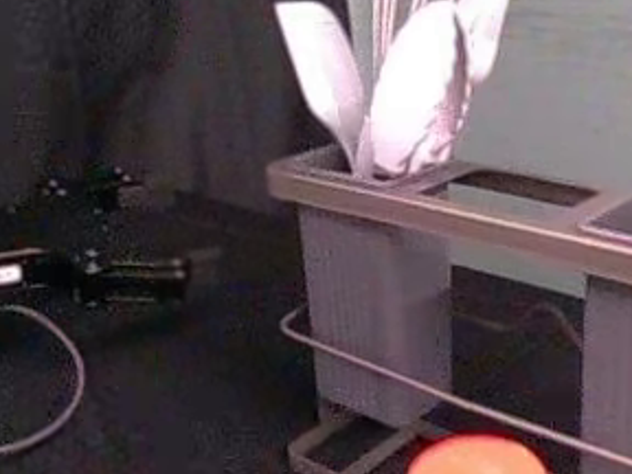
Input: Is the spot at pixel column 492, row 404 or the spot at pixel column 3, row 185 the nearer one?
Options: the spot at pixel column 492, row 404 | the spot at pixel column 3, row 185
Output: the spot at pixel column 492, row 404
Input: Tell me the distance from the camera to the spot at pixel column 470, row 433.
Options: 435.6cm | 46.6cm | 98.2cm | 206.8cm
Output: 46.6cm
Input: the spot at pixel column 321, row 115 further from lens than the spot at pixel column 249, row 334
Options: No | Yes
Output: No
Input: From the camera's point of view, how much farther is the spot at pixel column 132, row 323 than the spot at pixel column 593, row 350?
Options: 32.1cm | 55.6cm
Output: 32.1cm
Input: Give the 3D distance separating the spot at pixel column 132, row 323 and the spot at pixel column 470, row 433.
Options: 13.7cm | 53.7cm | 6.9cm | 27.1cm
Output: 27.1cm
